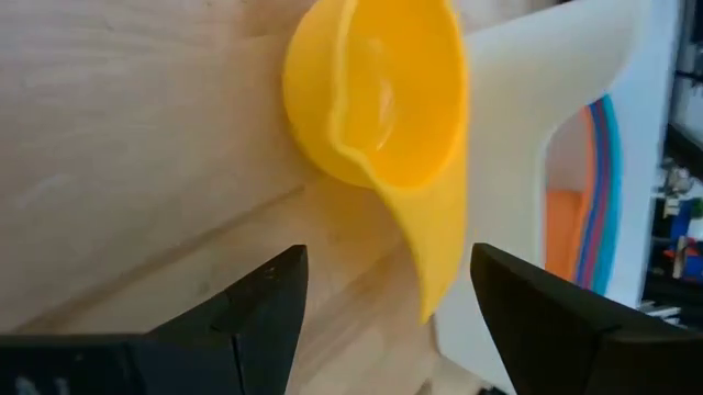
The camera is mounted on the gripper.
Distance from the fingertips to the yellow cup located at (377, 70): 6.6 centimetres.
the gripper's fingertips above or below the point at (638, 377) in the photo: Above.
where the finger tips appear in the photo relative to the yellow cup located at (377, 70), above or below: Below.
